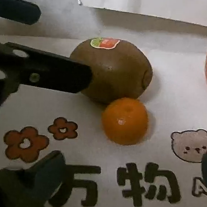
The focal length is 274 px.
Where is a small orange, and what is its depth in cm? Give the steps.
Pixel: (125, 120)
Edge pixels: (101, 124), (149, 119)
Apparent span = √((149 - 101)² + (124 - 119)²) = 48 px
Physical span ≈ 3.4 cm
Distance = focal length · physical span / apparent span = 274 · 3.4 / 48 = 19.4 cm
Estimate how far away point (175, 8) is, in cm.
27.1
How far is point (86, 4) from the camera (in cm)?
24.9
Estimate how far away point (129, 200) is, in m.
0.161
